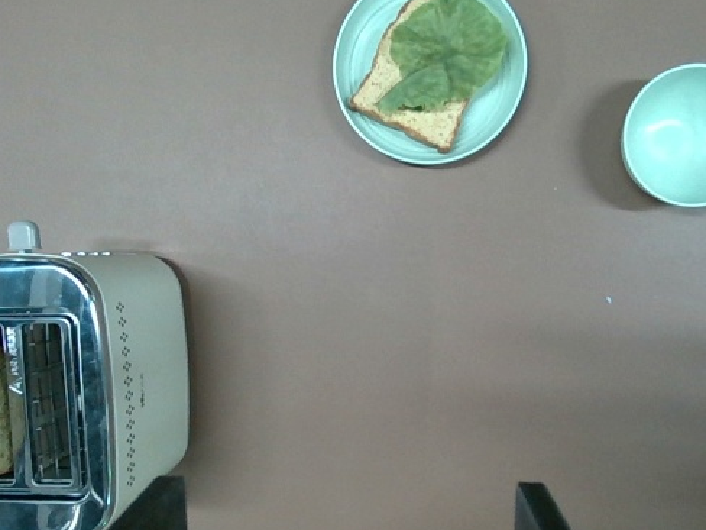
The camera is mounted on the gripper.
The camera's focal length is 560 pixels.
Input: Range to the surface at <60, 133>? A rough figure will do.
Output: 67 cm
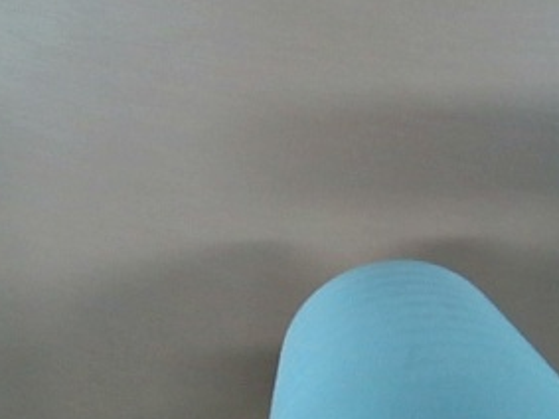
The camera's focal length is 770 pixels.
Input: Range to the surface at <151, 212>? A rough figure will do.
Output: 24 cm
